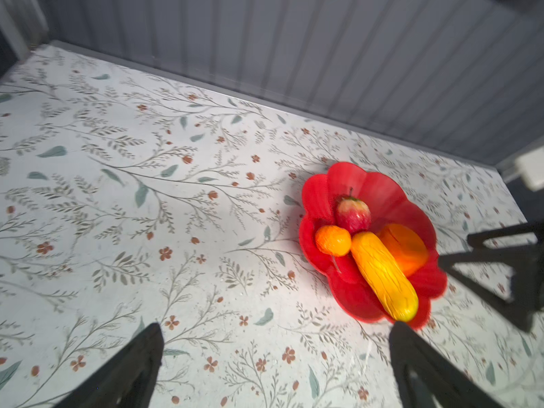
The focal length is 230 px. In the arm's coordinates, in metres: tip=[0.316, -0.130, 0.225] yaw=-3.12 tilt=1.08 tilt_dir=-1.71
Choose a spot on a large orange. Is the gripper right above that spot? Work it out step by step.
Large orange: at (403, 242)
Where the gripper would land: (221, 356)
Error right in the picture ≈ 0.243 m
Error up in the picture ≈ 0.132 m
Picture right, in the arm's axes = (cos(yaw), sin(yaw)) = (cos(-3.12), sin(-3.12)) = (-1.000, -0.022)
Picture up, in the arm's axes = (-sin(yaw), cos(yaw)) = (0.022, -1.000)
Move = error right · picture right + error up · picture up = 0.243 · (-1.000, -0.022) + 0.132 · (0.022, -1.000) = (-0.240, -0.137) m
Goal = tip + move = (0.316, -0.130) + (-0.240, -0.137) = (0.076, -0.267) m
Length of the move = √((-0.240)² + (-0.137)²) = 0.276 m
Lined up (within 0.02 m)? 0.276 ≥ 0.02, so no
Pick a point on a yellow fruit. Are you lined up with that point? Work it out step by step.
Yellow fruit: at (333, 237)
Where the gripper would land: (221, 356)
Error right in the picture ≈ 0.137 m
Error up in the picture ≈ 0.134 m
Picture right, in the arm's axes = (cos(yaw), sin(yaw)) = (cos(-3.12), sin(-3.12)) = (-1.000, -0.022)
Picture up, in the arm's axes = (-sin(yaw), cos(yaw)) = (0.022, -1.000)
Move = error right · picture right + error up · picture up = 0.137 · (-1.000, -0.022) + 0.134 · (0.022, -1.000) = (-0.134, -0.137) m
Goal = tip + move = (0.316, -0.130) + (-0.134, -0.137) = (0.182, -0.267) m
Length of the move = √((-0.134)² + (-0.137)²) = 0.192 m
Lined up (within 0.02 m)? 0.192 ≥ 0.02, so no
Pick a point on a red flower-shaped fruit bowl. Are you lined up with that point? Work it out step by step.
Red flower-shaped fruit bowl: at (346, 180)
Where the gripper would land: (221, 356)
Error right in the picture ≈ 0.188 m
Error up in the picture ≈ 0.250 m
Picture right, in the arm's axes = (cos(yaw), sin(yaw)) = (cos(-3.12), sin(-3.12)) = (-1.000, -0.022)
Picture up, in the arm's axes = (-sin(yaw), cos(yaw)) = (0.022, -1.000)
Move = error right · picture right + error up · picture up = 0.188 · (-1.000, -0.022) + 0.250 · (0.022, -1.000) = (-0.182, -0.254) m
Goal = tip + move = (0.316, -0.130) + (-0.182, -0.254) = (0.134, -0.384) m
Length of the move = √((-0.182)² + (-0.254)²) = 0.312 m
Lined up (within 0.02 m)? 0.312 ≥ 0.02, so no
